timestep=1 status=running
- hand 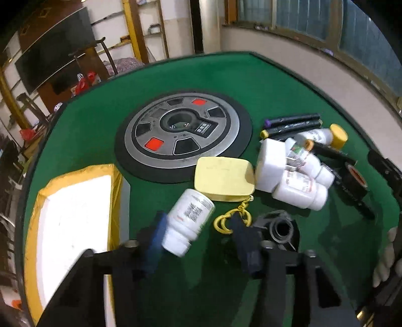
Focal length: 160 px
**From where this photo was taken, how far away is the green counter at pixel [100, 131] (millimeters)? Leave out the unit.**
260

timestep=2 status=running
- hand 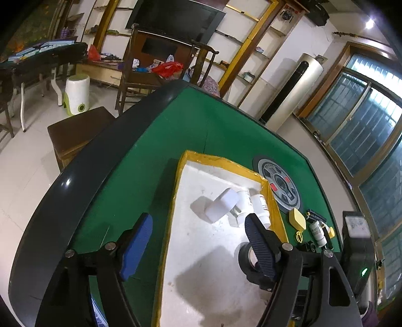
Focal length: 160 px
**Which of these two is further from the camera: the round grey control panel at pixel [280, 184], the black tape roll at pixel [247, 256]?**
round grey control panel

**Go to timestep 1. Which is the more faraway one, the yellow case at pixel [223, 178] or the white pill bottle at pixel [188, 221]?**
yellow case

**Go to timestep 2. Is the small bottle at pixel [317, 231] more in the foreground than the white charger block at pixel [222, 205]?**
no

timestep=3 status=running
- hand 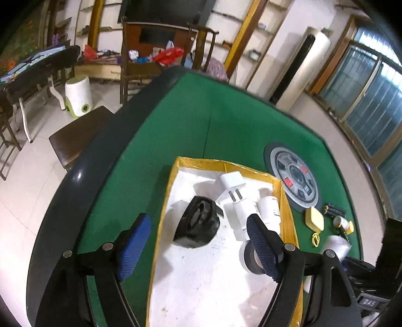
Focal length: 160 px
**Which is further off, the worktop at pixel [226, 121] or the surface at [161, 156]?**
worktop at pixel [226, 121]

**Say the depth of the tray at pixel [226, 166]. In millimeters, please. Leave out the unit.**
220

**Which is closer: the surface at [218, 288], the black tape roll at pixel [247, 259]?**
surface at [218, 288]

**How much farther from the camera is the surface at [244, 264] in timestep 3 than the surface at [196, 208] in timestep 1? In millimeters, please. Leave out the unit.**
50

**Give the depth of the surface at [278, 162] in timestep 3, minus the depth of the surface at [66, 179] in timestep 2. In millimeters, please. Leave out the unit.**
195

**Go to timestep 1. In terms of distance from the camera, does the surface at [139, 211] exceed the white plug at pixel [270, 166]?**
yes

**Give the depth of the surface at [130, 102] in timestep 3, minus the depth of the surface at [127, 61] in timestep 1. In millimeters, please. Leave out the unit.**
-1013

